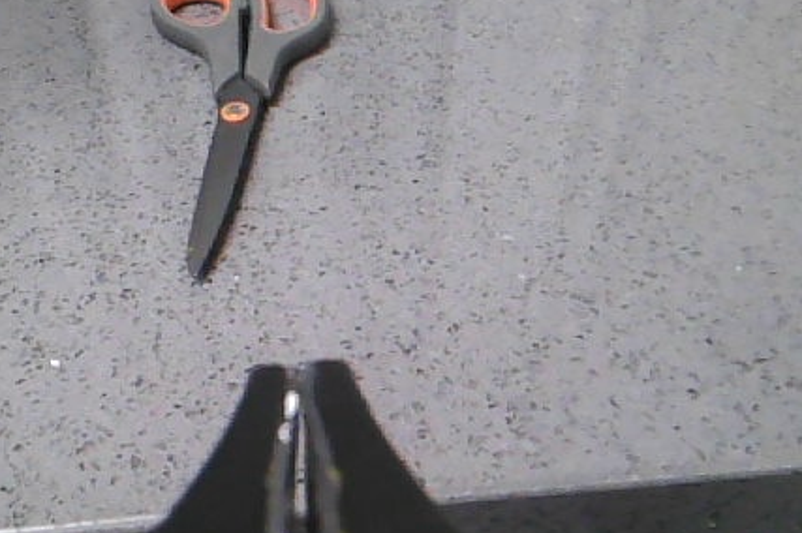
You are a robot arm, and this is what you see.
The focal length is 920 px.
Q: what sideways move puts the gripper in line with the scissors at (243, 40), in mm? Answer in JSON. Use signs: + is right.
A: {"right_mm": -21}
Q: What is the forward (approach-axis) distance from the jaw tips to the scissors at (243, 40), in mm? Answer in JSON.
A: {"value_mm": 283}
